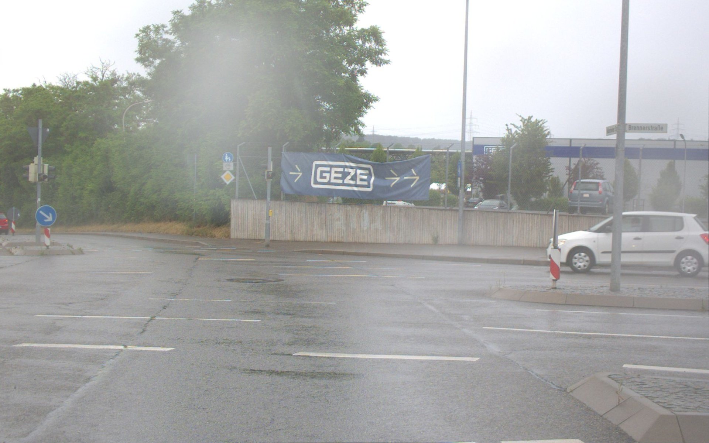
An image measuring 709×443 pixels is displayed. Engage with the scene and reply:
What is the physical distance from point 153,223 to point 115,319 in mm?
53806

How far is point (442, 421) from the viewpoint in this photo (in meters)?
8.68

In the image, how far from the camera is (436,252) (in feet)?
116

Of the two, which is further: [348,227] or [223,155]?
[223,155]

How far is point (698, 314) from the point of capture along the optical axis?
1796 cm

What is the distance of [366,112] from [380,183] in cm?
846

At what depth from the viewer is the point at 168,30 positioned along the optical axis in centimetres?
5903

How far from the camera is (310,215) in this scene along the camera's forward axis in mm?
45199

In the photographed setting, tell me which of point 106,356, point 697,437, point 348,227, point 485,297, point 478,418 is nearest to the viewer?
point 697,437

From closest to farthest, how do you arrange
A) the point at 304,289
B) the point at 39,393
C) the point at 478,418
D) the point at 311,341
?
the point at 478,418 < the point at 39,393 < the point at 311,341 < the point at 304,289

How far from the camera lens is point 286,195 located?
5002 centimetres

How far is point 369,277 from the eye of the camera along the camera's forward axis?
25815mm

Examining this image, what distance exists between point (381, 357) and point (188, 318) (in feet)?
15.1

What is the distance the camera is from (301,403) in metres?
9.47

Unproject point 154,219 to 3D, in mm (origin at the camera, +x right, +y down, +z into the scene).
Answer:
(-11001, 116, 70568)

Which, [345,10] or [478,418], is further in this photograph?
[345,10]

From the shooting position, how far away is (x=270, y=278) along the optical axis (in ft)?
81.2

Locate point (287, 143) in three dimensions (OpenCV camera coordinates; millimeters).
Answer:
(-2626, -2942, 51254)

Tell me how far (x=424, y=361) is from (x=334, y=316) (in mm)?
4242

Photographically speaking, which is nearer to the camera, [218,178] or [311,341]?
[311,341]

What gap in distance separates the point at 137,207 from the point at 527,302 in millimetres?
56306

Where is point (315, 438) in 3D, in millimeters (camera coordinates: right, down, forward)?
(-233, 1388, 7992)

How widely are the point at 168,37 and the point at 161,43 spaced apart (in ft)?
2.30
